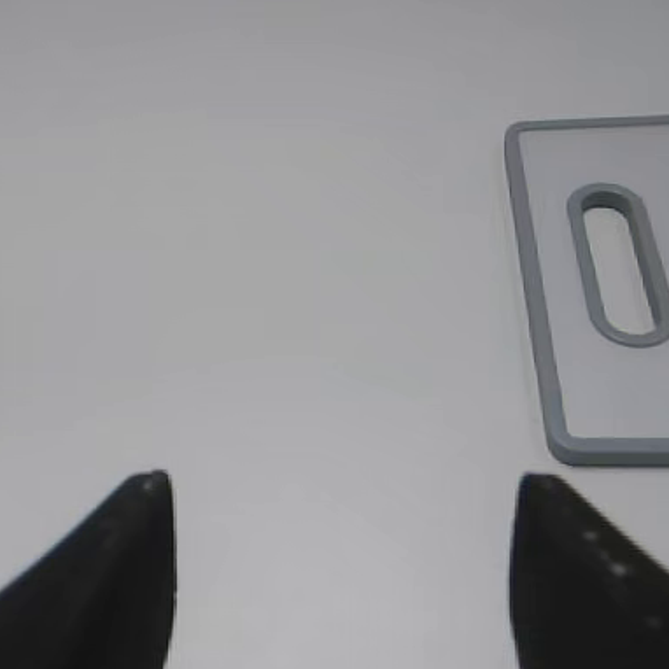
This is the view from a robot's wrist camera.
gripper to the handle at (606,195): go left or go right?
right

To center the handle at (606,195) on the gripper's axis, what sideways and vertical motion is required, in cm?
14.8 right, 3.3 down

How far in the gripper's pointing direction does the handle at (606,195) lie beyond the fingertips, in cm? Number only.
35.9

